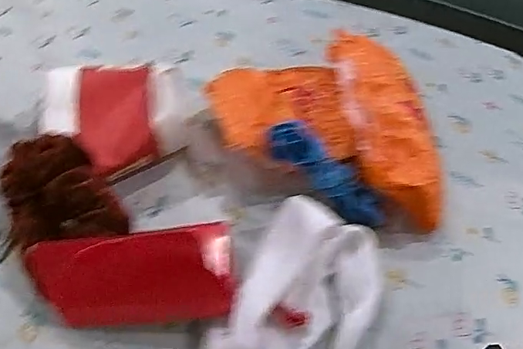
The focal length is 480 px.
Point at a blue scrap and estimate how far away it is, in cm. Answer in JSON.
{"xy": [327, 173], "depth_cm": 26.1}
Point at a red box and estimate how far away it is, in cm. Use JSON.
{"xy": [134, 273], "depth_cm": 19.6}
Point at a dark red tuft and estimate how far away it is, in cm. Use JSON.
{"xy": [49, 188], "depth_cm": 20.6}
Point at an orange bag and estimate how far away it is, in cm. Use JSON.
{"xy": [373, 119], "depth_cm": 26.8}
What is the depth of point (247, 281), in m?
0.218
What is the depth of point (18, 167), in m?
0.207
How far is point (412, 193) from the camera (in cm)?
26.8
